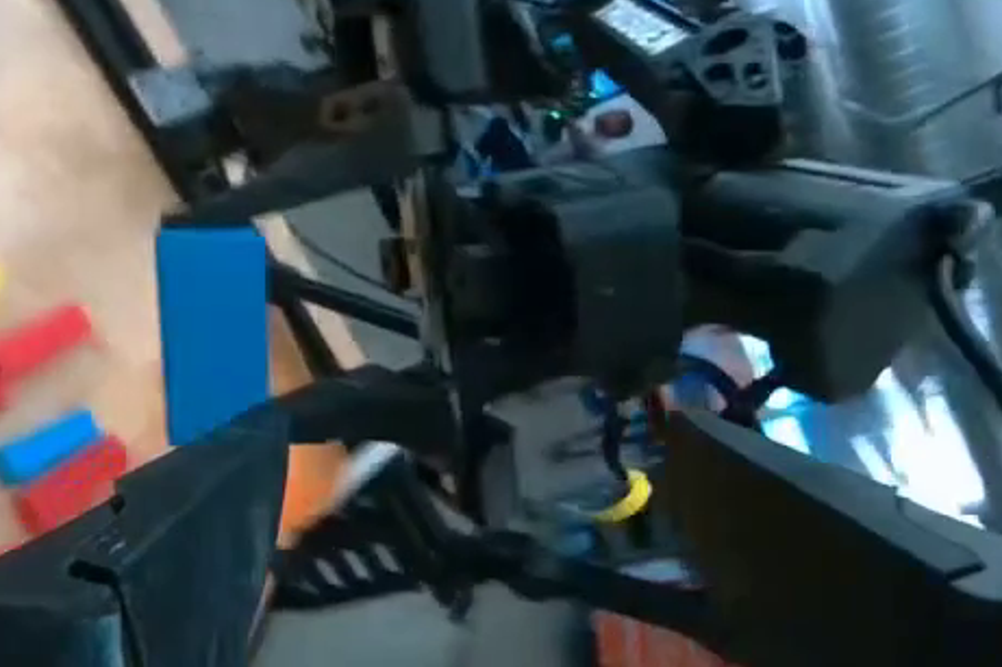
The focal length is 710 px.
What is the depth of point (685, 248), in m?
0.236
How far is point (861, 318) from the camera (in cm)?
20.7
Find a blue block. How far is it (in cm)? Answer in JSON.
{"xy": [214, 268], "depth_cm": 19.2}
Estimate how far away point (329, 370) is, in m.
0.847
